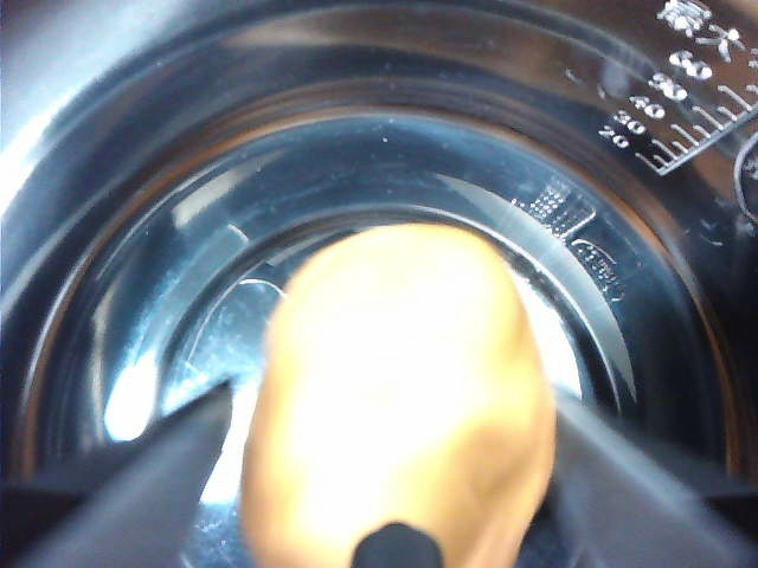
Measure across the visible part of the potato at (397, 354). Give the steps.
True span: about 5.9 cm
Edge pixels: (397, 225), (397, 522)
Apparent span = 522 - 225 = 297 px
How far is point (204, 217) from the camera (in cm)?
15.4
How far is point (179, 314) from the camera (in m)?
0.164
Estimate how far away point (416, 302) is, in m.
0.103
